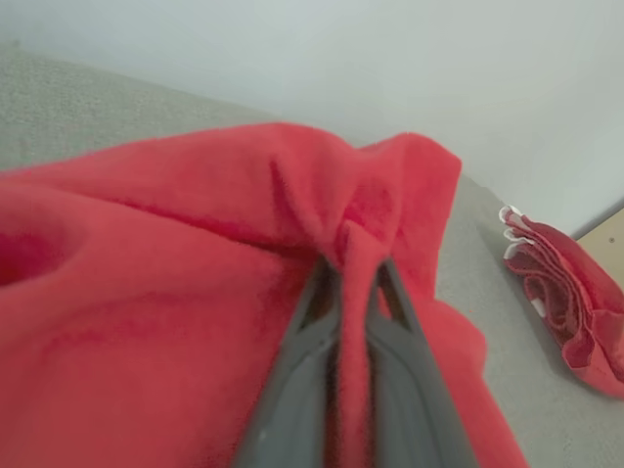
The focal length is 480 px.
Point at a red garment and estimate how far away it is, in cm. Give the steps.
Location: (576, 293)
Edge pixels: (543, 319), (612, 278)
Size in pixels = √((612 − 543)² + (319 − 278)²) = 80 px
Real size ≈ 6.4 cm
Depth = focal length × real size / size in pixels = 480 × 6.4 / 80 = 38.4 cm
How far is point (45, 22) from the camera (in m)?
0.372
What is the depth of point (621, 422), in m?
0.410
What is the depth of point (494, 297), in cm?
38.9
